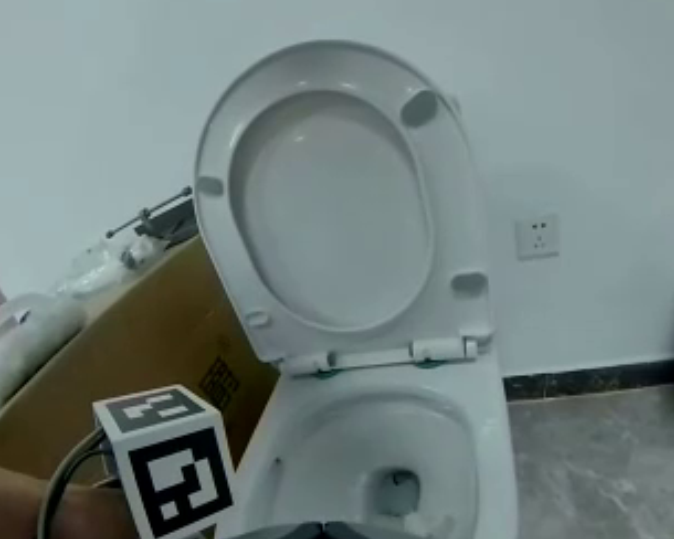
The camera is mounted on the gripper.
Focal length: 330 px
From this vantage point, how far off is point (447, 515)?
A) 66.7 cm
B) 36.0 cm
B
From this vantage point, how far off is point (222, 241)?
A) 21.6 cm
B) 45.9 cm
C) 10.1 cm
B
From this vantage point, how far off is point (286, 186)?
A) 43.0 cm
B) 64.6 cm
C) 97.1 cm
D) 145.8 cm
A
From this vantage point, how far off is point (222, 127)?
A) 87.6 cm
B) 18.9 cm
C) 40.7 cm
C
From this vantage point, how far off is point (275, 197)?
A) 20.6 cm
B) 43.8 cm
B
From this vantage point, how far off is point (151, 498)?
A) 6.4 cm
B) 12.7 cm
B
